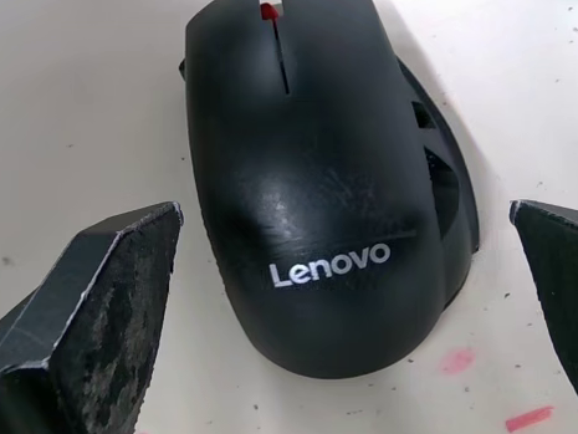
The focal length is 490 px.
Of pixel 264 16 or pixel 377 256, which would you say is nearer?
pixel 377 256

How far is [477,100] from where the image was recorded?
153mm

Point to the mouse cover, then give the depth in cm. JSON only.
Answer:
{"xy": [307, 203], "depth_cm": 10.9}

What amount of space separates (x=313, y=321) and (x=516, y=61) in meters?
0.12

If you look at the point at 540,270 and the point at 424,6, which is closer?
the point at 540,270

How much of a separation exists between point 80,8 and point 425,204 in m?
0.15

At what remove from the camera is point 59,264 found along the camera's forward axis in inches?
2.66

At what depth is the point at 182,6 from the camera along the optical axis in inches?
7.05

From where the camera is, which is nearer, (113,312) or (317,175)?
(113,312)

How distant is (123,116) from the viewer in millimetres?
160

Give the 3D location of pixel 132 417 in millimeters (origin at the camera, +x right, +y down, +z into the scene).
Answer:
(-23, 30, 75)

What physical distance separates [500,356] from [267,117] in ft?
0.27

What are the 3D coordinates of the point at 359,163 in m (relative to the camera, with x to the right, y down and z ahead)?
(0.016, -0.012, 0.112)

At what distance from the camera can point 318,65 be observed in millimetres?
125

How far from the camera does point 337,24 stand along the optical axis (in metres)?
0.13

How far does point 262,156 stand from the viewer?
0.12 m

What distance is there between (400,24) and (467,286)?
0.10 meters

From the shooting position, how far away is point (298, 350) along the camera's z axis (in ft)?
0.36
